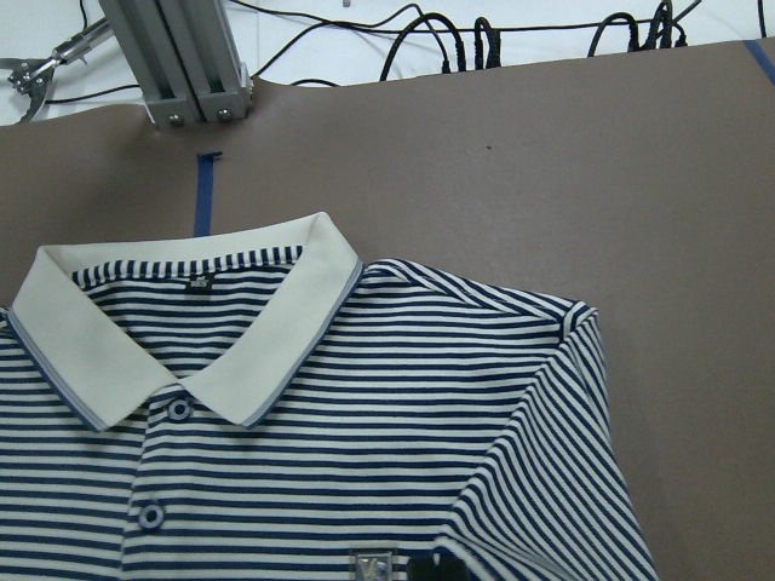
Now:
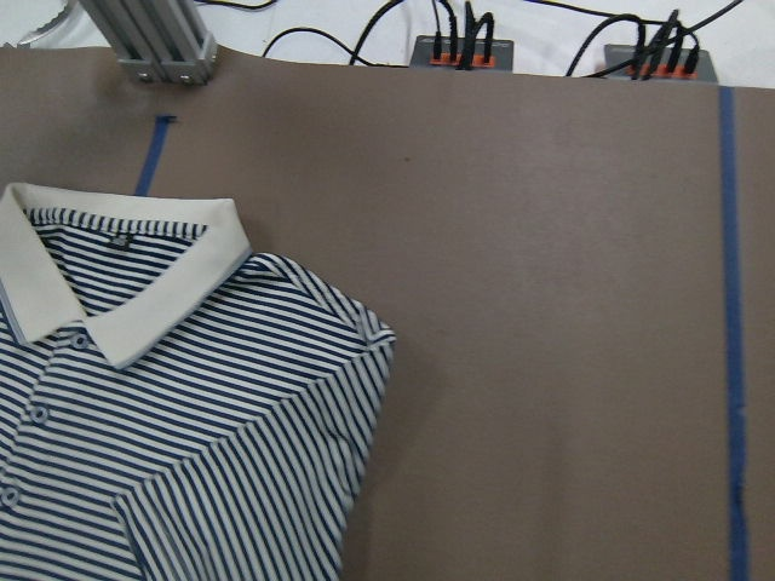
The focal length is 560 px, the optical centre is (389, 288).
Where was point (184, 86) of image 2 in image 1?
[222, 124]
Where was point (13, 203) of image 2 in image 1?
[52, 267]
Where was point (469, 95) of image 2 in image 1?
[522, 84]
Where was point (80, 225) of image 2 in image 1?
[143, 276]
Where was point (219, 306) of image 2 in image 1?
[345, 329]
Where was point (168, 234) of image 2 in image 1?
[258, 263]
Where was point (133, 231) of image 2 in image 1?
[212, 270]
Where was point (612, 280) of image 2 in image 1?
[742, 210]
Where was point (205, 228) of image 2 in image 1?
[300, 248]
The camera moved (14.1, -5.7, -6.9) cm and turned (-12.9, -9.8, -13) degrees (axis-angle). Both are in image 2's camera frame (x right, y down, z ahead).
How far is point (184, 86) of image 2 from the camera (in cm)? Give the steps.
Same point in image 1: (222, 124)
Lens distortion: small
Without the rotation = (222, 124) rotated by (12.9, 9.8, 13) degrees = (368, -43)
Shift in x = 368 − 184 = 184 px
Pixels from centre = 368 − 389 = -21 px
Depth = (focal length × move right − pixels from centre × move ahead) ÷ shift = (560 × 14.1 − (-21) × (-6.9)) ÷ 184 = (7896 − 144.9) ÷ 184 = 7751.1 ÷ 184 = 42.1 cm
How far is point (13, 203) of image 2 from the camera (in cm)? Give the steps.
Same point in image 1: (52, 267)
Lens distortion: small
Without the rotation = (52, 267) rotated by (12.9, 9.8, 13) degrees = (185, 82)
Shift in x = 185 − 13 = 172 px
Pixels from centre = 185 − 389 = -204 px
Depth = (focal length × move right − pixels from centre × move ahead) ÷ shift = (560 × 14.1 − (-204) × (-6.9)) ÷ 172 = (7896 − 1407.6) ÷ 172 = 6488.4 ÷ 172 = 37.7 cm
